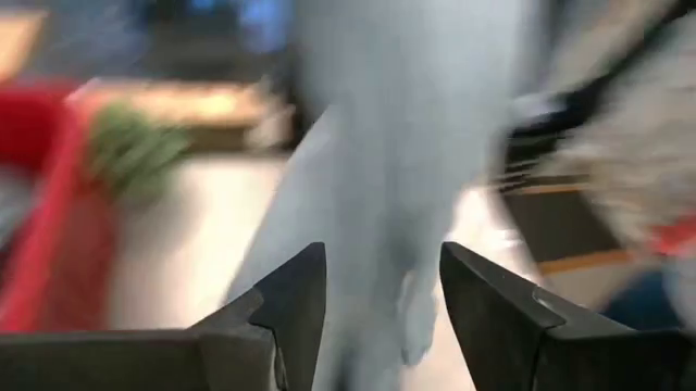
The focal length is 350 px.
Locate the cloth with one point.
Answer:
(380, 163)

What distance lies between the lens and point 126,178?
0.45 m

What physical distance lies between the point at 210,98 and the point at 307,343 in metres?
0.72

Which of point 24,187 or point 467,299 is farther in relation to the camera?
point 24,187

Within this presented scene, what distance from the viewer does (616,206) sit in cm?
216.3

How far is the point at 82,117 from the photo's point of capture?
1.098 feet

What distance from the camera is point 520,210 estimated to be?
1.98 metres

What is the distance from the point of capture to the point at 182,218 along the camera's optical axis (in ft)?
1.79

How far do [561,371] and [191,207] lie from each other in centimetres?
58.4

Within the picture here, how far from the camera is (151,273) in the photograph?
48.3cm

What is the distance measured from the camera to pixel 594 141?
2304mm

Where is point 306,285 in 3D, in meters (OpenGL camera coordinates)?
(-0.010, -0.019, -0.078)

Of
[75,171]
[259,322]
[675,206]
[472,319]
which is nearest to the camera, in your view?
[259,322]

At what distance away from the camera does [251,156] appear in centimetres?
65.8

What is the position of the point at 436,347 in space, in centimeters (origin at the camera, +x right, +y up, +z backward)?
(12.4, -21.5, -51.0)

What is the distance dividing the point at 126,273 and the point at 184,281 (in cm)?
7.6

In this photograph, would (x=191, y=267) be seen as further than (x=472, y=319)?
Yes

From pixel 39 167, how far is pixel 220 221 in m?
0.23
